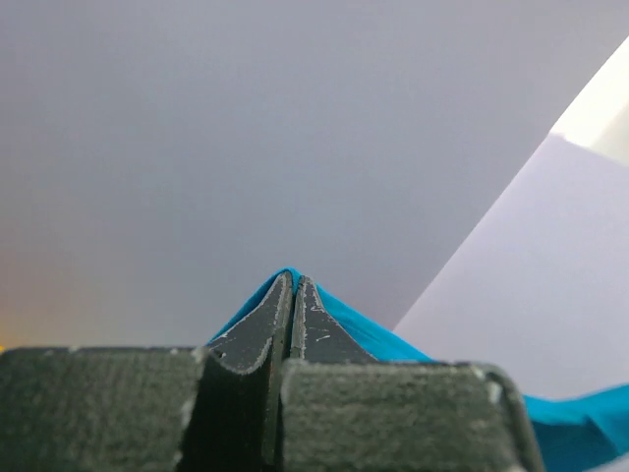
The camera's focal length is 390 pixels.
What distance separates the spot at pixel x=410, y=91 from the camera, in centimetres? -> about 70.8 centimetres
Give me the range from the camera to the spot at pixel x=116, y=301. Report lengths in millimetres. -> about 705 millimetres
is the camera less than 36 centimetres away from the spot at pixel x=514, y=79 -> no
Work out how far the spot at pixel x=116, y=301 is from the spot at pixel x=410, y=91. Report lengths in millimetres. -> about 666 millimetres
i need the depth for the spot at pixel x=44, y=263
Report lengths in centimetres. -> about 61.4 centimetres
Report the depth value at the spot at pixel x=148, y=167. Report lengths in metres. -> about 0.600 metres
